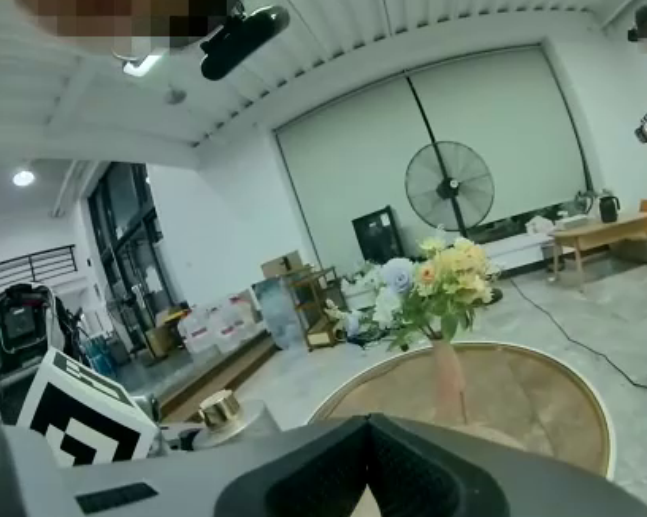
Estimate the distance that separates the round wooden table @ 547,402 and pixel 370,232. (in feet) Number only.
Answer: 6.2
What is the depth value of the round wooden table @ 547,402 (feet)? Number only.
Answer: 1.0
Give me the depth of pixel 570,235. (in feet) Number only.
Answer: 3.9
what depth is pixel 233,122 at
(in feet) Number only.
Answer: 9.4
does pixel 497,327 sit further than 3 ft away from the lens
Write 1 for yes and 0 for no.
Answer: 1
